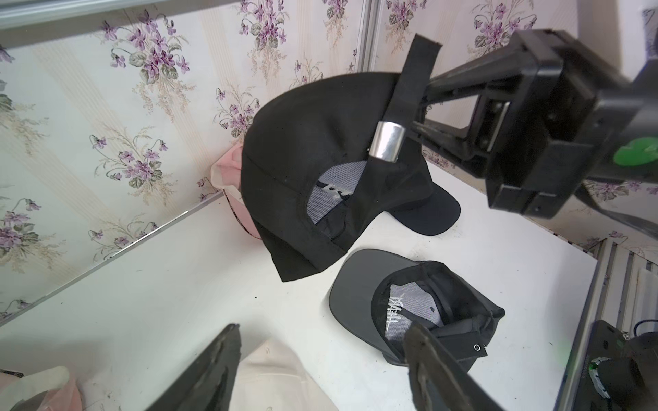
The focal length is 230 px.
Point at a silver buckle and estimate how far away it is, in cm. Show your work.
Position in the image: (386, 143)
Endpoints: (373, 137), (401, 145)
Size in the image = √((401 − 373)² + (145 − 137)²) = 29 px
Physical size ≈ 1.8 cm
Depth = focal length × physical size / size in the image = 230 × 1.8 / 29 = 14.3 cm
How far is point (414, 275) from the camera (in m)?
0.452
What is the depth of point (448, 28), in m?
0.560
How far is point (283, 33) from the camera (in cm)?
53.7
